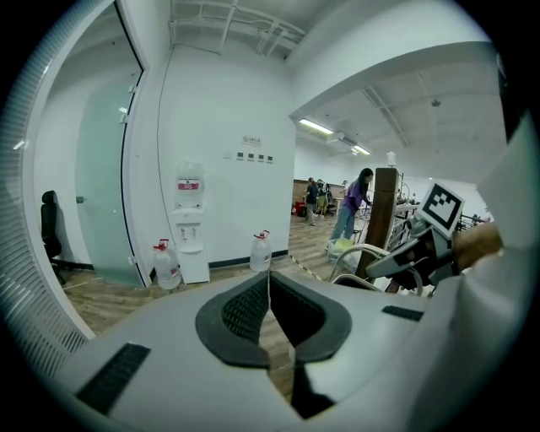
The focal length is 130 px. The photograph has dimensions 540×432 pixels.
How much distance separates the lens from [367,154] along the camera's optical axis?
4307 mm

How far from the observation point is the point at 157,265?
0.968 m

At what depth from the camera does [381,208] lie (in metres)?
0.674

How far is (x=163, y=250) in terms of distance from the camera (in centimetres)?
101.7

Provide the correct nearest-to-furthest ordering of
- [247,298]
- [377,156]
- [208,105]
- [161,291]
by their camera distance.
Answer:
1. [247,298]
2. [161,291]
3. [208,105]
4. [377,156]

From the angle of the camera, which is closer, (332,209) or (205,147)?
(205,147)

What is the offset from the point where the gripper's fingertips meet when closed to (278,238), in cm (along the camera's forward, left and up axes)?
(173.8, -11.1, -30.8)

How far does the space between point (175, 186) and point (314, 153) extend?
170.26 inches

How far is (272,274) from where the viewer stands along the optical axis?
0.100 meters

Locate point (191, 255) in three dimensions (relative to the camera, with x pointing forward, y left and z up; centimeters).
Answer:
(112.0, 78.4, -41.3)

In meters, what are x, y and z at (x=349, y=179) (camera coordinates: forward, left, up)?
(5.010, -3.533, 1.534)

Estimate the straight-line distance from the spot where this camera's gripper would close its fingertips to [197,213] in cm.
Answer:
118.3

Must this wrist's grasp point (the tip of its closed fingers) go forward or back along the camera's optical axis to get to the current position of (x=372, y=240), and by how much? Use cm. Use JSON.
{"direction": "forward", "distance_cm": 62.3}

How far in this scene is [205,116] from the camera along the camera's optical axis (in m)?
1.111

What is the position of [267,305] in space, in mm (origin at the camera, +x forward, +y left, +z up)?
(97, 2, -80)

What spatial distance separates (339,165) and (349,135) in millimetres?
1320

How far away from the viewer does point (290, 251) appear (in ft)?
6.951

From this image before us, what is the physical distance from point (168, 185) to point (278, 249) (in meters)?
1.653

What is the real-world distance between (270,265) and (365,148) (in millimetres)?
5235

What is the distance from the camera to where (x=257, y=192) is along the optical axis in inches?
61.65

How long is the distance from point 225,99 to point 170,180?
43.63 inches

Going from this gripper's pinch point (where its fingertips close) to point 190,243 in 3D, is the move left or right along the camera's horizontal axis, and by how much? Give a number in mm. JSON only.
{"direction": "left", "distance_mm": 793}

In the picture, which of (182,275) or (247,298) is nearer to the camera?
(247,298)

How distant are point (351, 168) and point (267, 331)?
6.210 m

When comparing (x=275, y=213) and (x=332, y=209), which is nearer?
(x=275, y=213)

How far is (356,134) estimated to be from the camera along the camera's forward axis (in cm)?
366.4

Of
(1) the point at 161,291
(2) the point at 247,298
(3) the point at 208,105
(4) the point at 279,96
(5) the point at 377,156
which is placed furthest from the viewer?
(5) the point at 377,156
